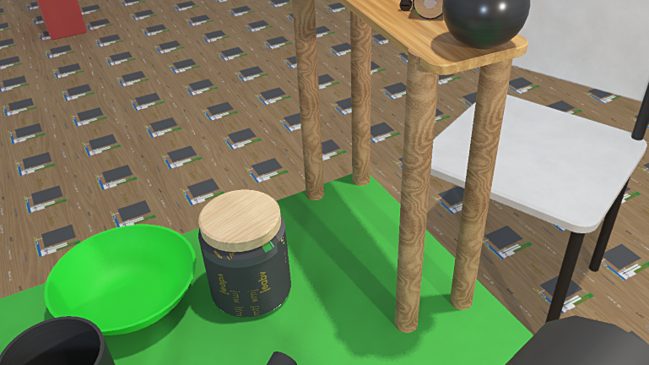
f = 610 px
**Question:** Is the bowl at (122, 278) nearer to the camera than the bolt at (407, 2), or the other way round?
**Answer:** the bolt

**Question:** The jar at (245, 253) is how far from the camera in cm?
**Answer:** 55.2 cm

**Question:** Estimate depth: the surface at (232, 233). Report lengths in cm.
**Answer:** 55.0 cm

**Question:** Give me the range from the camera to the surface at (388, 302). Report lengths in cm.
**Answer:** 61.4 cm

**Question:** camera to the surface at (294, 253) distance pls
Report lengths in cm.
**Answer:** 67.6 cm

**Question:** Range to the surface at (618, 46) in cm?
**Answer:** 140.5 cm

